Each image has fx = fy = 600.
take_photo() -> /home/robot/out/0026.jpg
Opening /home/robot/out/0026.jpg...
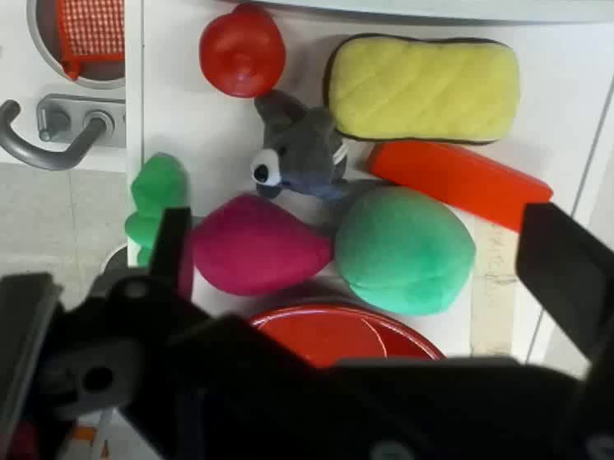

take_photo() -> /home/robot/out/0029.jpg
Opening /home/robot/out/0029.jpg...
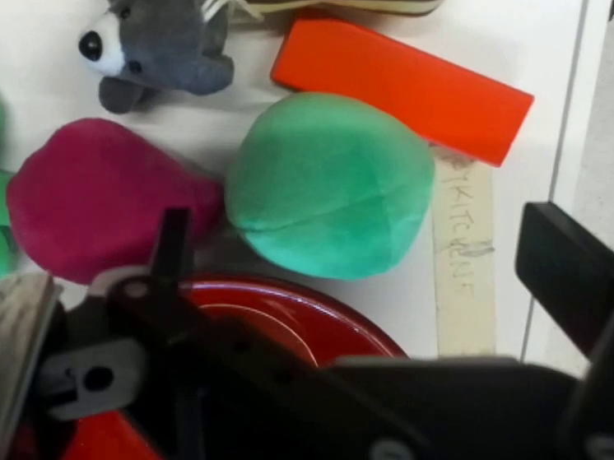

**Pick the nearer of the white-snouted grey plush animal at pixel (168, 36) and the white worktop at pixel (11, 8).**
The white-snouted grey plush animal

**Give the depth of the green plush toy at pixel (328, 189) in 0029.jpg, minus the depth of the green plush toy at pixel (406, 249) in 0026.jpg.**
-0.109m

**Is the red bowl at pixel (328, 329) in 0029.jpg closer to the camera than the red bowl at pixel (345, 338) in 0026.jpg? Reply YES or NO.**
YES

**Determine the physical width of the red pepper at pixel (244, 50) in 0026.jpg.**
Approx. 0.039m

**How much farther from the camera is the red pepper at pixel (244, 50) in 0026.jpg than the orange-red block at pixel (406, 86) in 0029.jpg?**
0.047m

